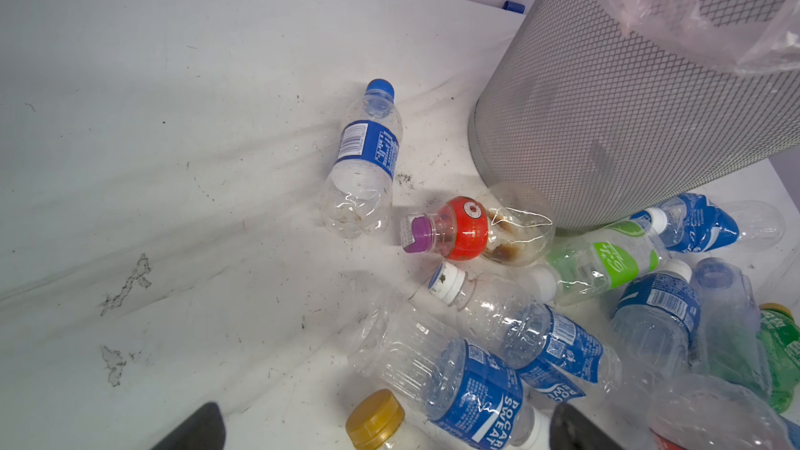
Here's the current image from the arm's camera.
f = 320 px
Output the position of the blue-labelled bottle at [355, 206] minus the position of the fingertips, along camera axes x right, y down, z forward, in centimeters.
(-2.7, -7.5, 16.8)

